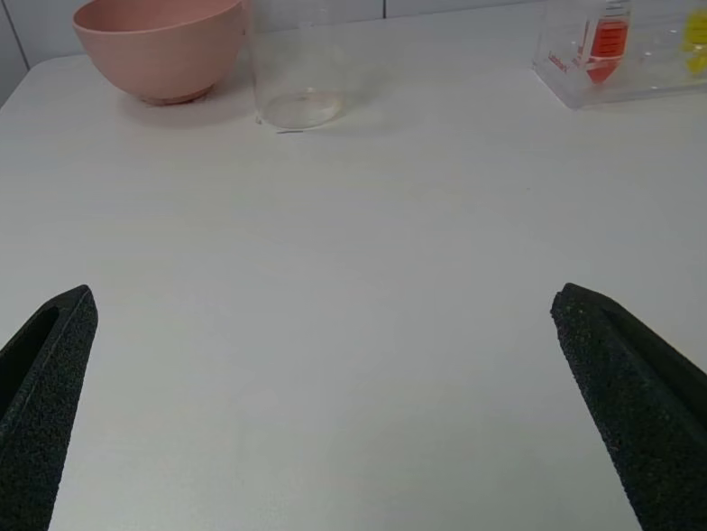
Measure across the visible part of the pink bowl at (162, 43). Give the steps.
Physical size ≈ 12.4 cm
Opposite edges: (87, 52), (237, 52)
Size in the image = 237 - 87 = 150 px
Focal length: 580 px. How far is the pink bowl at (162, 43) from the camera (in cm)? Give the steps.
Depth = focal length * physical size / size in the image = 580 * 12.4 / 150 = 47.9 cm
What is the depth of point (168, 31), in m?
0.442
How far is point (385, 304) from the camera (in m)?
0.308
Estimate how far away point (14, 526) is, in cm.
8.0
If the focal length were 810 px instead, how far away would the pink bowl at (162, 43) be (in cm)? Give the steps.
Depth = focal length * physical size / size in the image = 810 * 12.4 / 150 = 67.0 cm
